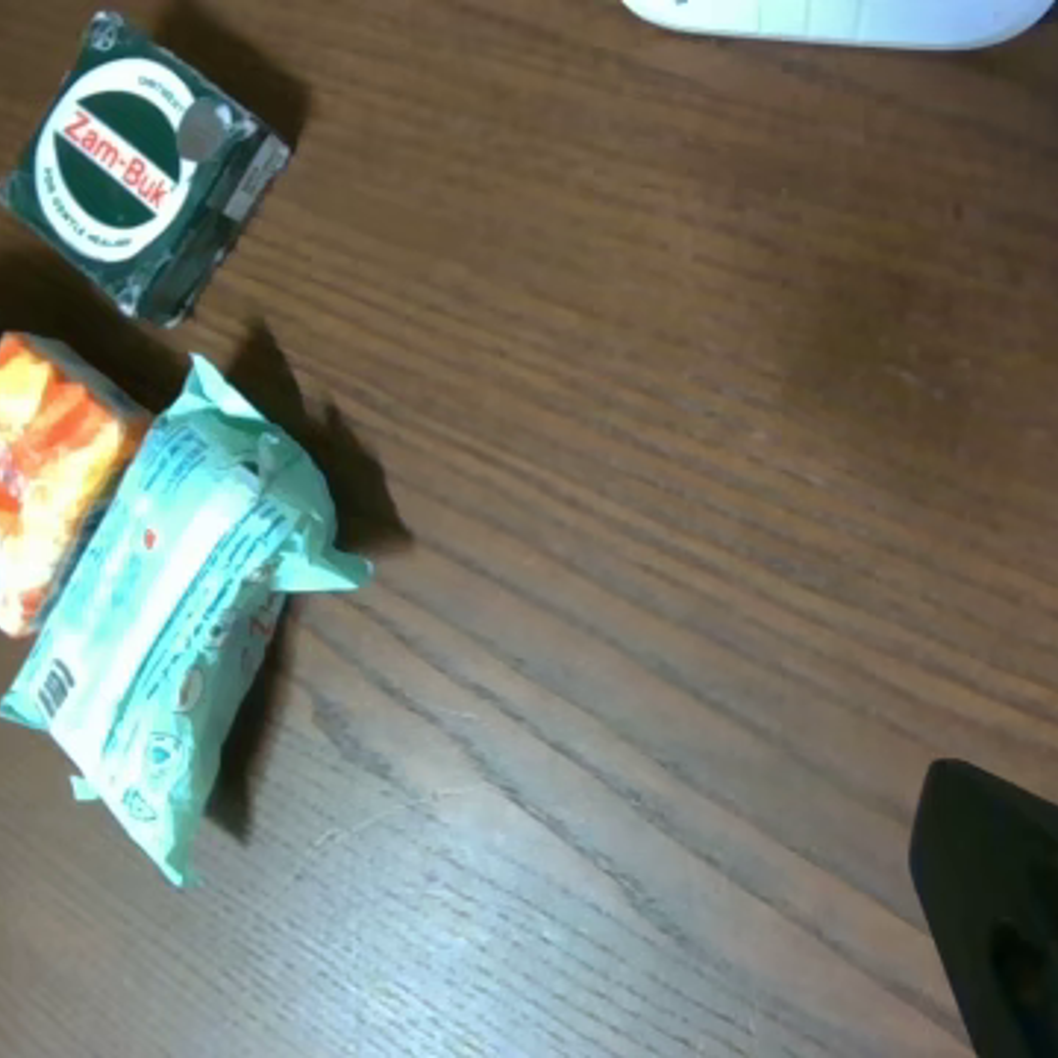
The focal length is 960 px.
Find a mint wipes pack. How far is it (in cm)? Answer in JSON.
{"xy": [213, 539], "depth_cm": 23.7}
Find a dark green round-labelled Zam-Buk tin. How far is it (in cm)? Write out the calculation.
Position in the image: (133, 186)
Endpoints: (75, 262), (201, 74)
Size in the image = √((201 - 75)² + (262 - 74)²) = 226 px
Physical size ≈ 6.1 cm
Depth = focal length · physical size / size in the image = 960 · 6.1 / 226 = 25.9 cm
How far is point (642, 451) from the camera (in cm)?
22.9
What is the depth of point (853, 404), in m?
0.210
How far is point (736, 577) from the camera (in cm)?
22.0
